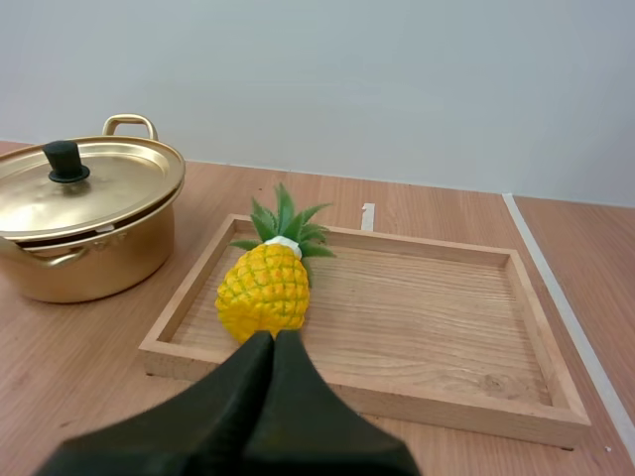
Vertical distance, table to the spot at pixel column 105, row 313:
0.000m
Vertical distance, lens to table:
0.217m
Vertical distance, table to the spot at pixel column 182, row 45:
0.137m
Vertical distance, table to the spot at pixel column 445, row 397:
0.022m
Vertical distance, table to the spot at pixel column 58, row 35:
0.138m
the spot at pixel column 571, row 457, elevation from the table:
0.000m
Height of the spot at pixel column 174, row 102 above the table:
0.073m
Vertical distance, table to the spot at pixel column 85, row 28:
0.148m
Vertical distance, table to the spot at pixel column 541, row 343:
0.018m
